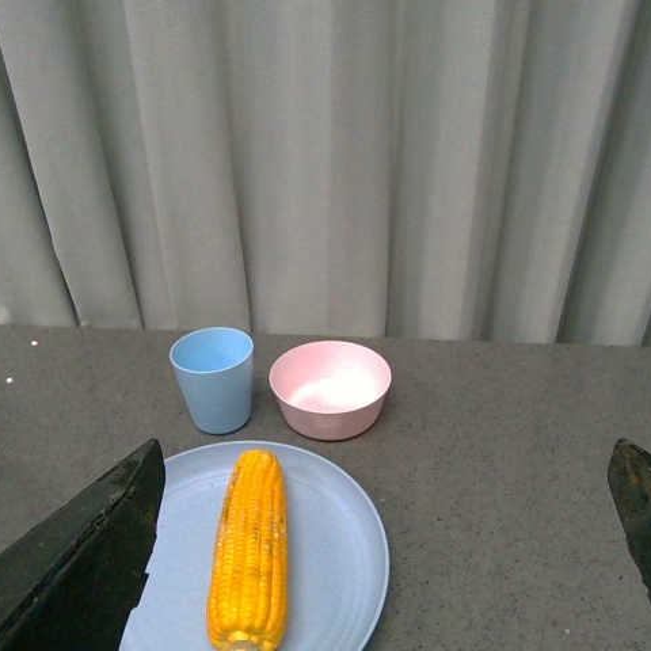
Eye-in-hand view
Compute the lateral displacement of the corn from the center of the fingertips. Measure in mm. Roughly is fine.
59mm left

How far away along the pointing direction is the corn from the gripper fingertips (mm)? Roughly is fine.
124mm

